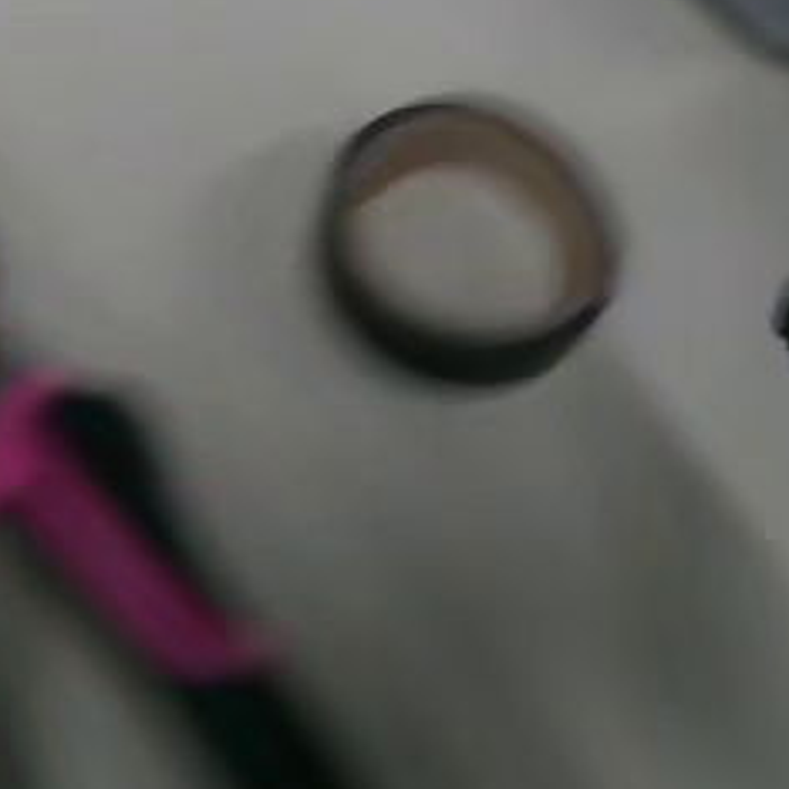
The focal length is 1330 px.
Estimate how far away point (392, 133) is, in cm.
19.6
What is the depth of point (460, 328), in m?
0.185
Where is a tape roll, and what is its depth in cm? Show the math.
Pixel: (446, 133)
Edge pixels: (355, 138), (567, 350)
Size in the image = √((567 - 355)² + (350 - 138)²) = 300 px
True size ≈ 4.3 cm
Depth = focal length · true size / size in the image = 1330 · 4.3 / 300 = 19.1 cm
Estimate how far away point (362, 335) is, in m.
0.179
